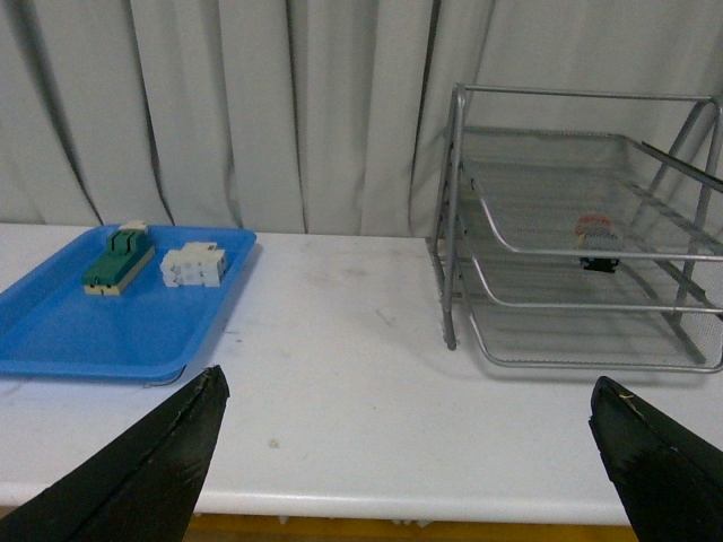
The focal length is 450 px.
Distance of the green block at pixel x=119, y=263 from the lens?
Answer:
59.8 centimetres from the camera.
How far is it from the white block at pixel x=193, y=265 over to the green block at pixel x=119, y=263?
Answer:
approx 10.2 centimetres
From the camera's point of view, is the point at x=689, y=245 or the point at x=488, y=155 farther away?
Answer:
My answer is the point at x=488, y=155.
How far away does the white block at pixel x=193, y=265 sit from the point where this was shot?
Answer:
It's 59.5 centimetres away.
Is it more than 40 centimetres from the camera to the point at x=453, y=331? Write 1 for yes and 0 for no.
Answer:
1
